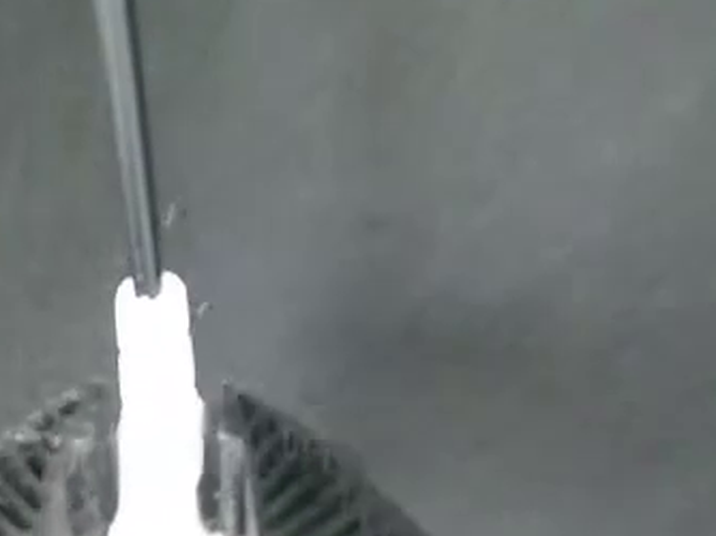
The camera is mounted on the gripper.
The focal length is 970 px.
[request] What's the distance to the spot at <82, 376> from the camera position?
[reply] 16.2 cm.
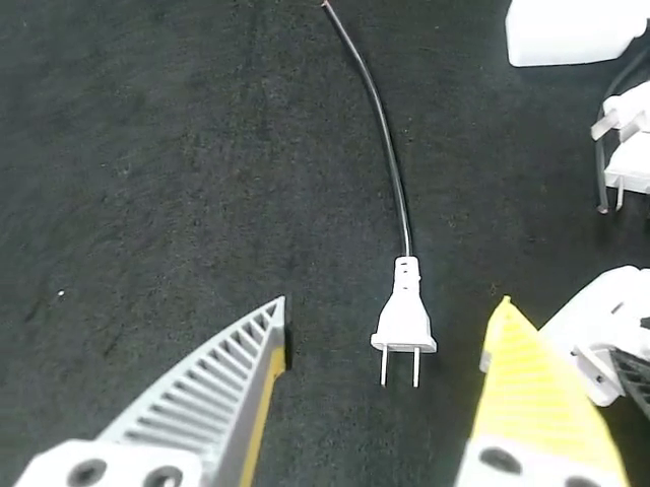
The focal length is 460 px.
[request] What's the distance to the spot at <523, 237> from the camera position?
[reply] 19.6 cm.
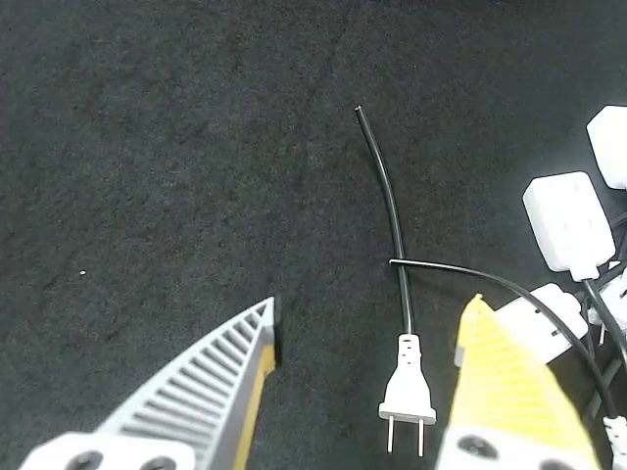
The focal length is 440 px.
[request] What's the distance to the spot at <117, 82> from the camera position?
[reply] 25.6 cm.
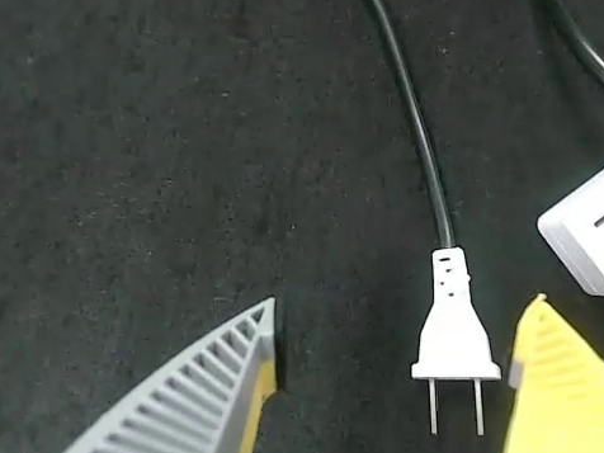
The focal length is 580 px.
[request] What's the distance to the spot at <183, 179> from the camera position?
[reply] 18.1 cm.
